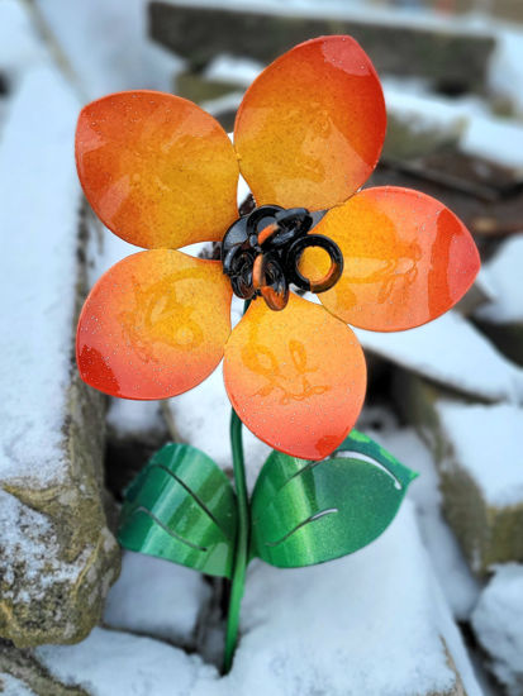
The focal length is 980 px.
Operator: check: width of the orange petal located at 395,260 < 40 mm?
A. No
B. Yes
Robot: A
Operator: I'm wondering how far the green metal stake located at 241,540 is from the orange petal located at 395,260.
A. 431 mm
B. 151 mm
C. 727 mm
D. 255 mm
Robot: D
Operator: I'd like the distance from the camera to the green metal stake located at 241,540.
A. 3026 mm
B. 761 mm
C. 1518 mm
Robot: B
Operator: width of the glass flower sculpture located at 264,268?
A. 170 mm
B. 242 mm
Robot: B
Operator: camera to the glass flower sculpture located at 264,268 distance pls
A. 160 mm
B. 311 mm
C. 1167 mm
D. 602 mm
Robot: D
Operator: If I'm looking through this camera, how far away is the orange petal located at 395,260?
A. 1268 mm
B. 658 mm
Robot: B
